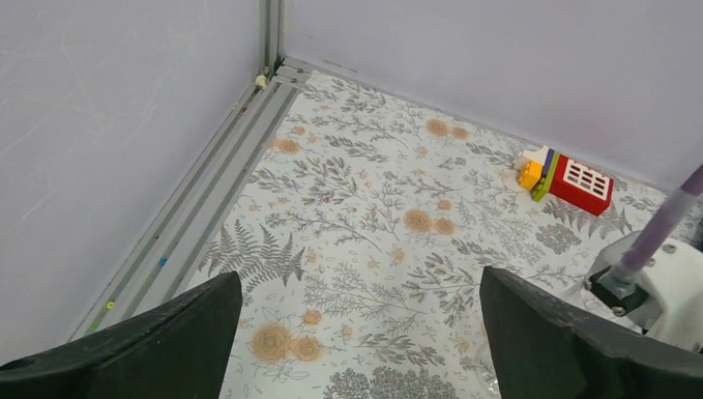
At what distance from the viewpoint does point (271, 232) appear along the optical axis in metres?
0.59

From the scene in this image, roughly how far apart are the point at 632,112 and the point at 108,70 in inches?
28.62

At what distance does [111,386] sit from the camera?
0.07 m

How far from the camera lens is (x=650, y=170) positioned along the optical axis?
0.77 metres

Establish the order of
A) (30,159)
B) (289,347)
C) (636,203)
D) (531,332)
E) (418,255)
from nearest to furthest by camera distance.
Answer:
(531,332) → (30,159) → (289,347) → (418,255) → (636,203)

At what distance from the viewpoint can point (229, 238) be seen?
0.57 metres

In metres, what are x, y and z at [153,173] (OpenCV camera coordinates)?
(-0.251, -0.032, 0.576)

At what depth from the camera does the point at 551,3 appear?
0.61m

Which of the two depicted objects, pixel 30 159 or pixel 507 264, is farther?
pixel 507 264

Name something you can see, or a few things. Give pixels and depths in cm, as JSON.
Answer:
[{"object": "red-and-white toy block", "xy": [580, 183], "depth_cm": 68.9}]

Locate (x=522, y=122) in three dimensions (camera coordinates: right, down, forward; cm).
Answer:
(29.9, -13.3, 77.3)

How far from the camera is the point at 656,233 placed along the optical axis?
0.22m

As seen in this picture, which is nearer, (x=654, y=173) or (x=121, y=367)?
(x=121, y=367)

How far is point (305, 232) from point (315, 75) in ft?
1.06

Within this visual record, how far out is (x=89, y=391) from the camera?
6.8 cm

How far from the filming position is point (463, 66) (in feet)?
2.39

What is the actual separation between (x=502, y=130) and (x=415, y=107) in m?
0.16

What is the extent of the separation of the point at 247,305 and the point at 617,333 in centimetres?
48.0
